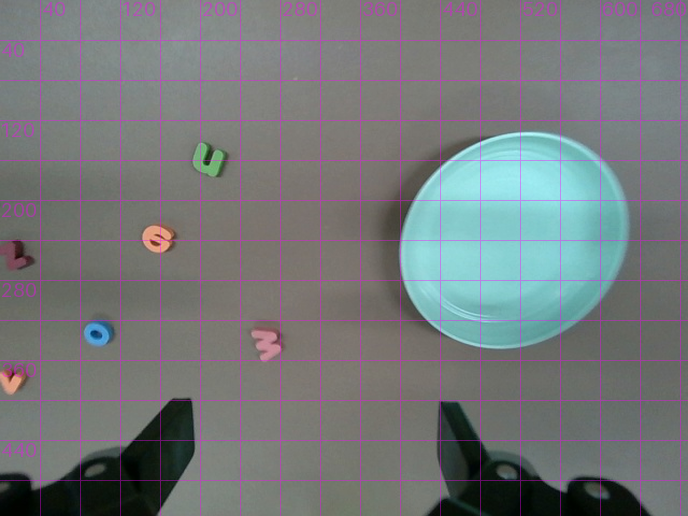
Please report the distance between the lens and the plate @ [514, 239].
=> about 38 cm
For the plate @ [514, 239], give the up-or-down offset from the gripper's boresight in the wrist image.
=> up by 5 cm
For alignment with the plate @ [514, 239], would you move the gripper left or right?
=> right
